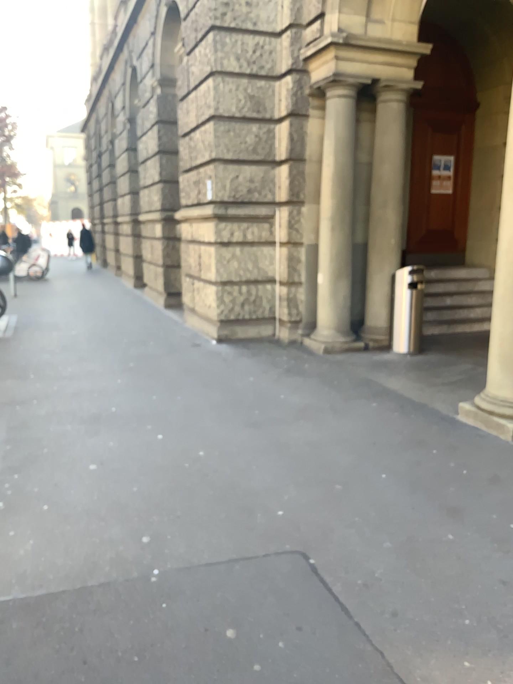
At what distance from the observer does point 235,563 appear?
2641 millimetres

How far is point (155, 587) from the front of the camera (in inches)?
96.4

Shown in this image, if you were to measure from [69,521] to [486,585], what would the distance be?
6.65 ft

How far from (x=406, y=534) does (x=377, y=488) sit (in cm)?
49

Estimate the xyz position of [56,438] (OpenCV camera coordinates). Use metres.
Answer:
(-1.41, 0.74, 4.08)

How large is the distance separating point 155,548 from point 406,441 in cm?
206

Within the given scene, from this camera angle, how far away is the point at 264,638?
2.17m

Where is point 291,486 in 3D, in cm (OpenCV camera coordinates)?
(21, 90, 341)

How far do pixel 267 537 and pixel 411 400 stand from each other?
2453 millimetres

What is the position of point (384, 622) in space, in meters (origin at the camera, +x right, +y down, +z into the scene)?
(0.51, 1.14, 2.28)

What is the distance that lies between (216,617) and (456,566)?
1.14 metres

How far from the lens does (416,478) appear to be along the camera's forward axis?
3.51 m

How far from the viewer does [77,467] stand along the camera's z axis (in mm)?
3611

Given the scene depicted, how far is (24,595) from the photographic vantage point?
2385 millimetres

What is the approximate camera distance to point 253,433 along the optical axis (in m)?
4.25

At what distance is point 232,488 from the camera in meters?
3.37

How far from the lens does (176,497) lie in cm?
326
